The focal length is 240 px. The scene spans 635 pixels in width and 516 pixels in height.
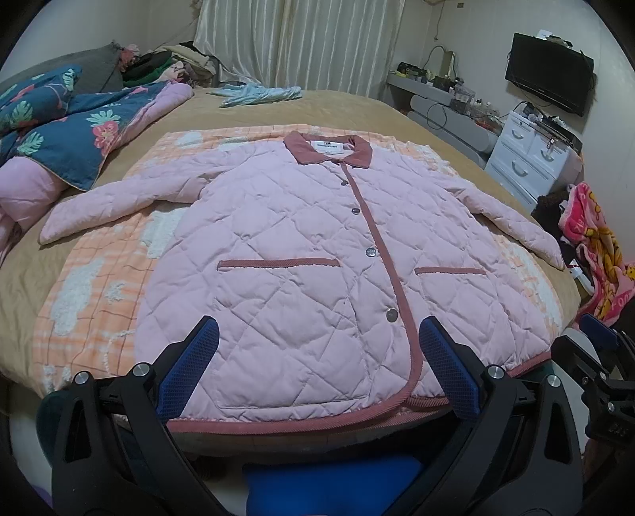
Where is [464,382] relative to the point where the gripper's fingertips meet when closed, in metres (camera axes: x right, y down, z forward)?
(0.051, 0.010, -0.067)

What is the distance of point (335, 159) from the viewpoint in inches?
21.78

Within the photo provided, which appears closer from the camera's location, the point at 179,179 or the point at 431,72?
the point at 179,179

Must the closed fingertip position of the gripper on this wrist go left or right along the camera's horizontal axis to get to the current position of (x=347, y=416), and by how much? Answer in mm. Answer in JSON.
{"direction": "right", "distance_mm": 29}

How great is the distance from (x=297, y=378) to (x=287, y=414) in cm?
3.7

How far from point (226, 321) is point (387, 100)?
10.657 feet

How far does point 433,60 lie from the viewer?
6.850 ft

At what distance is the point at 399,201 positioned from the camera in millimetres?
452

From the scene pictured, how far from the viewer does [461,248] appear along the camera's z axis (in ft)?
1.188

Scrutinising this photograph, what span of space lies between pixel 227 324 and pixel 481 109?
2398mm

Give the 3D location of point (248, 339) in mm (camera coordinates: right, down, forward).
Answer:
(-66, 84, 218)

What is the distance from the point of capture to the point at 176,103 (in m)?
0.976

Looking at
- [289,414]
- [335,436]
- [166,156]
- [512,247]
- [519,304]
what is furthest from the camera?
[166,156]

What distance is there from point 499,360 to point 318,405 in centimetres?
23.7

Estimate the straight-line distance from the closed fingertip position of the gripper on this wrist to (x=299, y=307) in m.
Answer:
0.118

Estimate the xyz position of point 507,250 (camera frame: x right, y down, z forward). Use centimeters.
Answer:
(43.2, -0.5, 43.2)

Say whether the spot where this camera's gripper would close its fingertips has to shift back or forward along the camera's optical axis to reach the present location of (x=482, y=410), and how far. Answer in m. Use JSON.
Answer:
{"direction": "back", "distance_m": 0.081}

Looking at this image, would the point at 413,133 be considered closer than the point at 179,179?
No

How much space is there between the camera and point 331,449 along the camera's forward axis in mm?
229

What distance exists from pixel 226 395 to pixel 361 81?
314.6 cm

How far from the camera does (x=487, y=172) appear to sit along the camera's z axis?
1.366 m

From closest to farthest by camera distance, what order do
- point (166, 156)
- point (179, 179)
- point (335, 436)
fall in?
point (335, 436) → point (179, 179) → point (166, 156)

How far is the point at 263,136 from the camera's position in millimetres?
675

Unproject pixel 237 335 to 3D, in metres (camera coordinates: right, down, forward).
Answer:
(-0.078, 0.080, 0.219)

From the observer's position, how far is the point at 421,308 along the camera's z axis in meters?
0.270

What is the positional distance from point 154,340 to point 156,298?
51mm

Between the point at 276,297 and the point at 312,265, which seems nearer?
the point at 276,297
